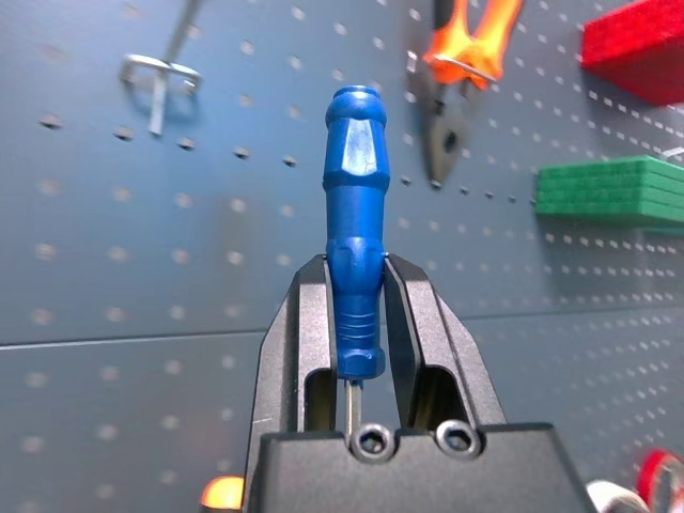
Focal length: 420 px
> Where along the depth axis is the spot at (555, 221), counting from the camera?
It's roughly 33.8 cm from the lens.
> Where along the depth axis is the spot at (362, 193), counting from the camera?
It's roughly 12.1 cm from the lens.
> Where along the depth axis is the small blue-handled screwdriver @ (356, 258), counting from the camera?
It's roughly 11.9 cm from the lens.
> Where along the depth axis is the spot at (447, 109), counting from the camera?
It's roughly 26.7 cm from the lens.
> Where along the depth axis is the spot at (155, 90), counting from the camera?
It's roughly 18.0 cm from the lens.
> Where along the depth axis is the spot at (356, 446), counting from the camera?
It's roughly 6.3 cm from the lens.
